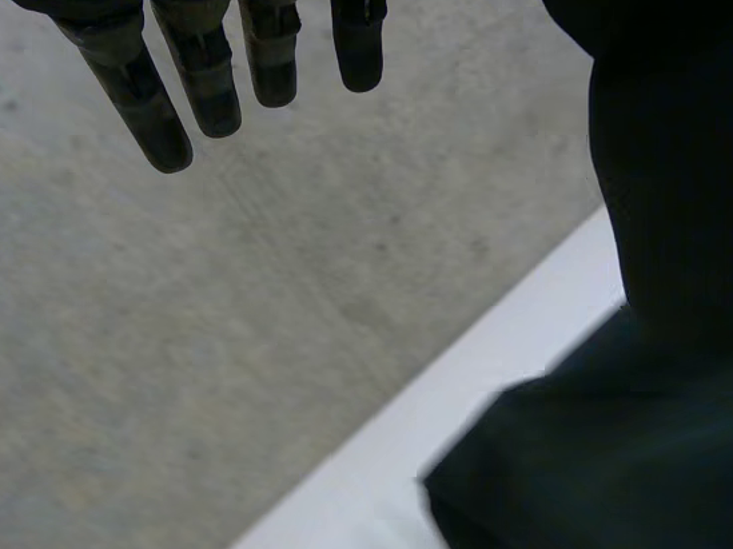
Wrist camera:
Seen from the camera, the spot at pixel (7, 62) lies at a depth of 527 millimeters.
From the viewpoint of this photo, the spot at pixel (461, 305) is 667 millimeters away.
The distance of the spot at pixel (309, 102) from the spot at pixel (398, 433) is about 393 millimeters.
Depth comparison of the spot at pixel (309, 102) and the spot at pixel (156, 454): the farther is the spot at pixel (309, 102).
Measured from the camera, the farther of the spot at pixel (398, 433) and the spot at pixel (349, 401) is the spot at pixel (349, 401).
The 3D distance between the spot at pixel (461, 305) and the spot at pixel (7, 62) comes to 557 millimeters.
The estimated depth of the spot at pixel (271, 243) from the camera is 595 millimeters.
